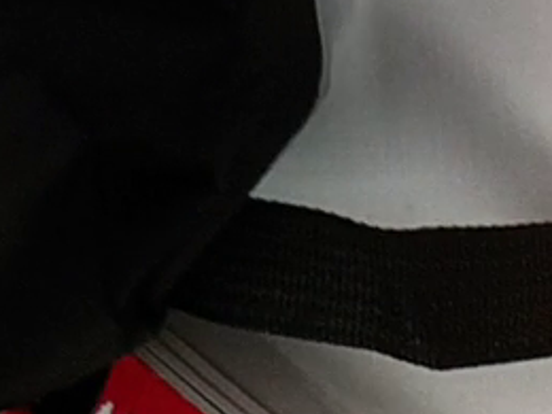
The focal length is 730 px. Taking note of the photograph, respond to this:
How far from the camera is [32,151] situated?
130 millimetres

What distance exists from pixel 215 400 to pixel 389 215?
5.4 centimetres

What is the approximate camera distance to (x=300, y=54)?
0.13 metres

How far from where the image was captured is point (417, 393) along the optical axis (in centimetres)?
15.4

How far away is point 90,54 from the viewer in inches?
5.04

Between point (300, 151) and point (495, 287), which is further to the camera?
point (300, 151)

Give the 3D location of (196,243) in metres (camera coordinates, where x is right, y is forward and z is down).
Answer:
(-0.014, 0.130, 0.006)

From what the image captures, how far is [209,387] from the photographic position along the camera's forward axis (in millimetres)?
155

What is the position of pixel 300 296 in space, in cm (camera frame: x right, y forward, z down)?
(0.5, 13.6, 1.7)

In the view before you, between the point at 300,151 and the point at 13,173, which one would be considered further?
the point at 300,151

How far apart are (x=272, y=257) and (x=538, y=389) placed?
0.214 feet

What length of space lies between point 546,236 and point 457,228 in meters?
0.02

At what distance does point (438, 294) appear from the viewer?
0.14 metres

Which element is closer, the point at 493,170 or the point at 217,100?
the point at 217,100

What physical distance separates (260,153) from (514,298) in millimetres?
57

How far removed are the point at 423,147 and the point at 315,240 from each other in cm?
3.5

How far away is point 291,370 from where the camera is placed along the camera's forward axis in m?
0.16

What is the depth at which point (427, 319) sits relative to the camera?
137 millimetres

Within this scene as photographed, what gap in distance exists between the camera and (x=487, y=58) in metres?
0.15

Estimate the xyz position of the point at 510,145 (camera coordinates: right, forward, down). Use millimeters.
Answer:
(49, 147, -12)

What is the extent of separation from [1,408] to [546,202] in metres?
0.12
